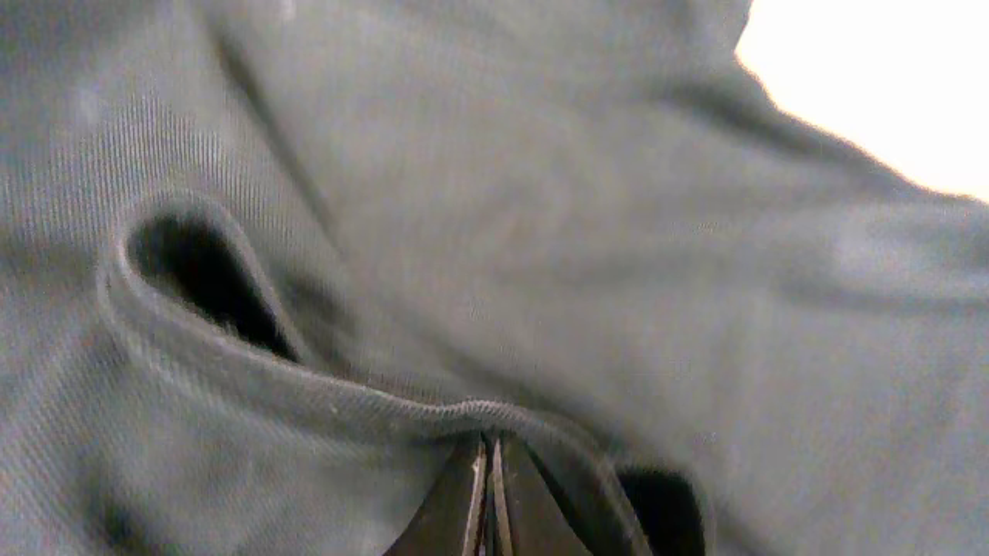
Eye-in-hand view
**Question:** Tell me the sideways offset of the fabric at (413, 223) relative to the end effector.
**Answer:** Left by 2.4 cm

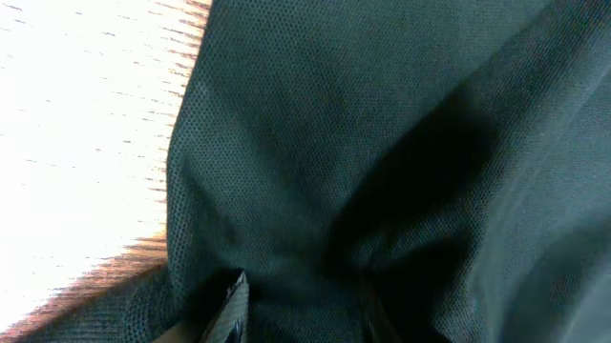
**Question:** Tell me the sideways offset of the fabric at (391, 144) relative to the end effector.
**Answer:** Right by 2.7 cm

